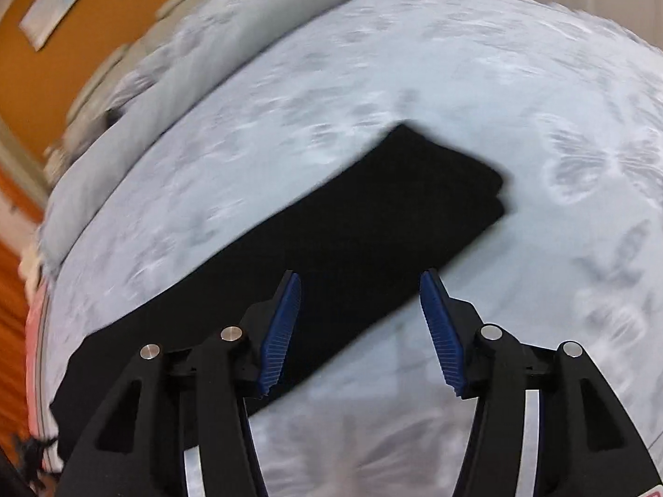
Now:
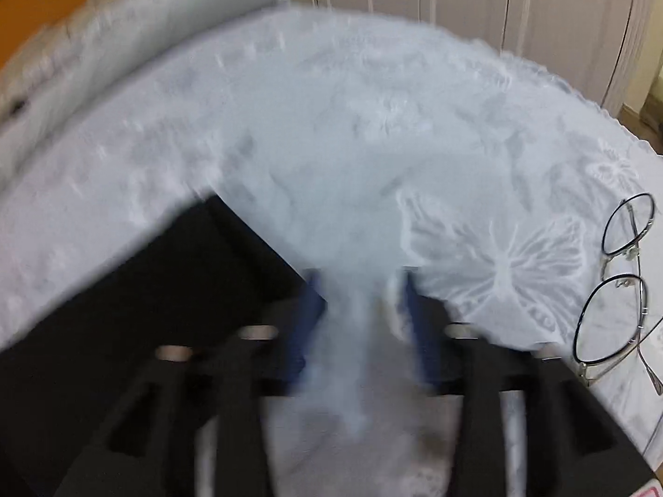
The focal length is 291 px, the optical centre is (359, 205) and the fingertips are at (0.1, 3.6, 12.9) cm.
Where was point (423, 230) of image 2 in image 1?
[557, 137]
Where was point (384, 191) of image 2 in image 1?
[524, 115]
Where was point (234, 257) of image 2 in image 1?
[437, 161]
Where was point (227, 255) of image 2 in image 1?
[431, 161]
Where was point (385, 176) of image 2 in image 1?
[521, 105]
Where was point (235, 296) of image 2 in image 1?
[446, 184]
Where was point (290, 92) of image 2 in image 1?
[427, 57]
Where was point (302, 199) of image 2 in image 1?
[469, 124]
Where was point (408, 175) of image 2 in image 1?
[537, 104]
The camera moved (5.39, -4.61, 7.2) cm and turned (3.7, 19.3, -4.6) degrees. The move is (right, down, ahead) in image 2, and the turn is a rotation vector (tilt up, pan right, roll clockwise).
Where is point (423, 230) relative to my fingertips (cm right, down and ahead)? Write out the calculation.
Same point in image 1: (557, 137)
Lens distortion: too large to triangulate
Depth ≈ 16.3 cm
Right of the camera = (x − centre x) × depth / focal length = (423 − 359) × 16.3 / 291 = 3.6 cm
Down from the camera = (y − centre y) × depth / focal length = (230 − 205) × 16.3 / 291 = 1.4 cm
From the fingertips = (right, down, depth) − fingertips = (3.6, 1.4, 16.3) − (0.1, 3.6, 12.9) = (3.5, -2.2, 3.4) cm
Would the fingertips close on that exact spot? no
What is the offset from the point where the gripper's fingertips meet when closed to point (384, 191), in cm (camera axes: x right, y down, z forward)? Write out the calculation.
Same point in image 1: (524, 115)
Lens distortion: too large to triangulate
Depth ≈ 18.3 cm
Right of the camera = (x − centre x) × depth / focal length = (384 − 359) × 18.3 / 291 = 1.6 cm
Down from the camera = (y − centre y) × depth / focal length = (191 − 205) × 18.3 / 291 = -0.9 cm
From the fingertips = (right, down, depth) − fingertips = (1.6, -0.9, 18.3) − (0.1, 3.6, 12.9) = (1.5, -4.5, 5.4) cm
Would the fingertips close on that exact spot? no
